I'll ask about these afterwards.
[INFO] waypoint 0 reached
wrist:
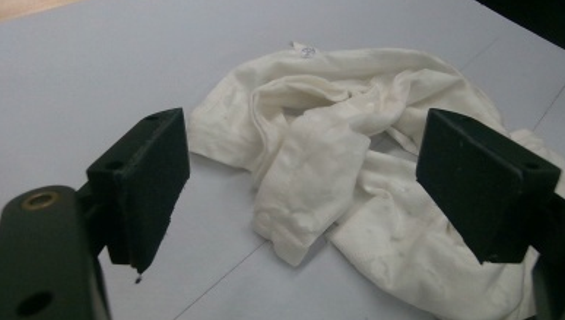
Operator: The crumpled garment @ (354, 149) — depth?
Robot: Around 20.3 centimeters.
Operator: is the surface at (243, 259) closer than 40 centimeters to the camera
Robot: Yes.
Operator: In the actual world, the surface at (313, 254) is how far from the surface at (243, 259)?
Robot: Around 4.6 centimeters.
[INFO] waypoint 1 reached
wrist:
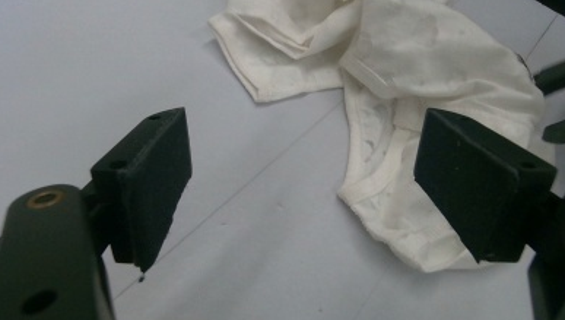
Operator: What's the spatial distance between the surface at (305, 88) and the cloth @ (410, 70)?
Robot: Around 7.3 centimeters.
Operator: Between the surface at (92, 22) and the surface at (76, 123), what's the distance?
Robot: Around 8.7 centimeters.
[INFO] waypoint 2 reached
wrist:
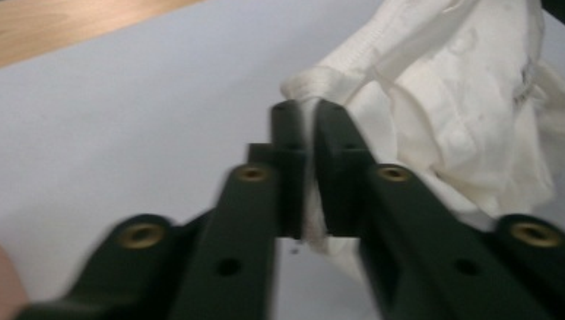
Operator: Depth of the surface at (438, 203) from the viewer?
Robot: Around 6.3 centimeters.
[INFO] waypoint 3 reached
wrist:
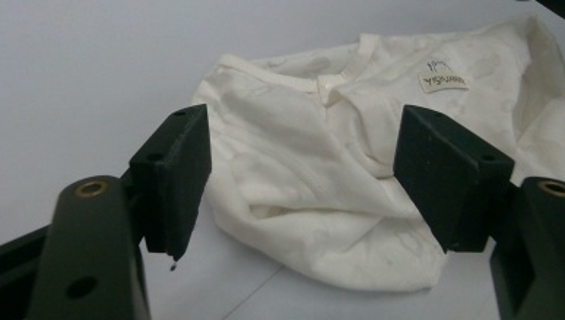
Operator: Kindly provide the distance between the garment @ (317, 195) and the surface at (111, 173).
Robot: Around 11.7 centimeters.
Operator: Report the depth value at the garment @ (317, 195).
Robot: Around 17.4 centimeters.
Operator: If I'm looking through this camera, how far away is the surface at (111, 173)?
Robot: Around 17.8 centimeters.
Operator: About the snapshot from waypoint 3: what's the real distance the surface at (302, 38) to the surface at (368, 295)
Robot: Around 20.3 centimeters.
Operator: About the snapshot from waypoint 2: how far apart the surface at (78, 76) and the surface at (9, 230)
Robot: Around 12.1 centimeters.
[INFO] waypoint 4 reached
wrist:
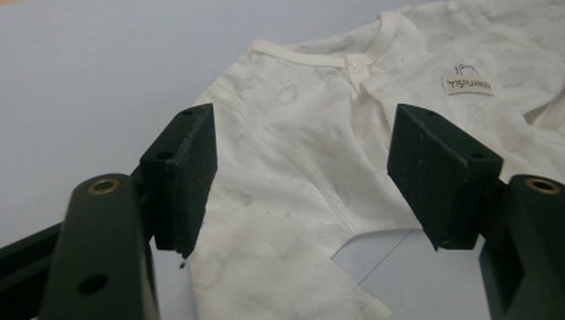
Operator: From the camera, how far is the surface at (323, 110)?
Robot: Around 22.8 centimeters.
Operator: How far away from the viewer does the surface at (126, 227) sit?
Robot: Around 6.3 centimeters.
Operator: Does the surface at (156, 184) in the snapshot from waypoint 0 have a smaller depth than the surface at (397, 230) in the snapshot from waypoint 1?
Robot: Yes.
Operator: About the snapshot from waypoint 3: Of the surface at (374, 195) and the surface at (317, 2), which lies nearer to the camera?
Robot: The surface at (374, 195).
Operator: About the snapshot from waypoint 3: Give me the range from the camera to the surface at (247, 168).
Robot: Around 18.1 centimeters.
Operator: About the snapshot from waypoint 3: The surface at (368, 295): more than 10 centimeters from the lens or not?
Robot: Yes.
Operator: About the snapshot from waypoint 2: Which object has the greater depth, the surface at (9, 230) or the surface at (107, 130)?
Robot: The surface at (107, 130).
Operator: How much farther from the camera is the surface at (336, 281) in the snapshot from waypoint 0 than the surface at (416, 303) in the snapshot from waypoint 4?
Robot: 2.8 centimeters.
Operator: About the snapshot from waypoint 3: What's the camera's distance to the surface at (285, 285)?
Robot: Around 16.8 centimeters.
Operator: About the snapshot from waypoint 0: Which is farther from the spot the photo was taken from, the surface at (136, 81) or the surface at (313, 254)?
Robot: The surface at (136, 81).
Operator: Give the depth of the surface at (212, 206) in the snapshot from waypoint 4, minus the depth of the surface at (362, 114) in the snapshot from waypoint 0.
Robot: -4.4 centimeters.
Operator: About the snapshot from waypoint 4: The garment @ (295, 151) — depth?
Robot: Around 20.9 centimeters.
